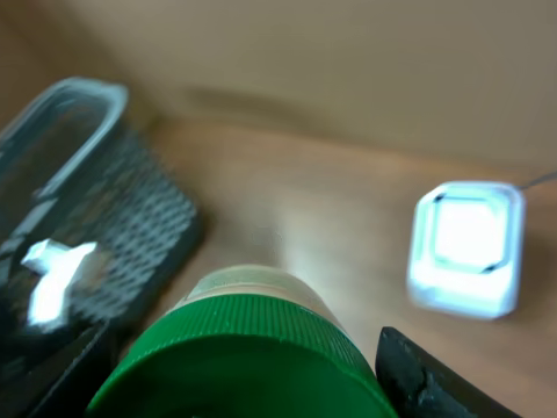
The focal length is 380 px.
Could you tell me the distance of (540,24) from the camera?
0.338 meters

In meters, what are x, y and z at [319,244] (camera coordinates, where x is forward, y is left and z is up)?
(0.564, -0.060, -0.052)

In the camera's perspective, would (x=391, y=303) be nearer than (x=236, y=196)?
Yes

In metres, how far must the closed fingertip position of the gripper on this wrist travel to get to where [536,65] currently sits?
0.407

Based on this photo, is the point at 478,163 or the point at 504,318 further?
the point at 478,163

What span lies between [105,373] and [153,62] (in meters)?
0.771

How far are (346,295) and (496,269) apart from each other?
7.02 inches

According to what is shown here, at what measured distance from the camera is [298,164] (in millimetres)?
670

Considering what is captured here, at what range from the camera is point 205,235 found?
26.11 inches

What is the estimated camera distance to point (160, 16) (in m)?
0.595

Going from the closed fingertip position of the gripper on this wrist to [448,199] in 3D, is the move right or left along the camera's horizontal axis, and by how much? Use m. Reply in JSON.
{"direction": "right", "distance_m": 0.194}

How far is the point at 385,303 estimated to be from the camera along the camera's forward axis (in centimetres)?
48.0

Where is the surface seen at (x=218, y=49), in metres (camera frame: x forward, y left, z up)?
(0.598, 0.097, 0.257)

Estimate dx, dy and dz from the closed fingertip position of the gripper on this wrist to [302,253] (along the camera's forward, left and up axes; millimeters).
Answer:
(472, -43, -32)

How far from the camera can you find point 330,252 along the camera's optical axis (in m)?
0.550

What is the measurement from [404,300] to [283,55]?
1.195 ft

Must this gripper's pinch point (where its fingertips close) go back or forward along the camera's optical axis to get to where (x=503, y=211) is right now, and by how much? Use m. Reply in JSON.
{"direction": "forward", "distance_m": 0.308}

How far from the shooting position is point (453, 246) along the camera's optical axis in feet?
1.360

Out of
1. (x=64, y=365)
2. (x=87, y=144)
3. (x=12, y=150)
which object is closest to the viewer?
(x=64, y=365)

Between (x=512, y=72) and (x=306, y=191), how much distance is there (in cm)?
32.1

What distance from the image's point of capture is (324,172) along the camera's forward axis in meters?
0.637

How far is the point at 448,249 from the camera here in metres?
0.416

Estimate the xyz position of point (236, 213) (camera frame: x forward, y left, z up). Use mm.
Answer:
(664, 76, -7)

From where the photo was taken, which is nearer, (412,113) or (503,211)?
(503,211)

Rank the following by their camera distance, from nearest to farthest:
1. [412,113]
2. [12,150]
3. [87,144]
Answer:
[87,144]
[412,113]
[12,150]

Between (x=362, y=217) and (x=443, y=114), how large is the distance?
0.173m

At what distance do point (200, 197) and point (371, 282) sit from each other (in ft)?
1.217
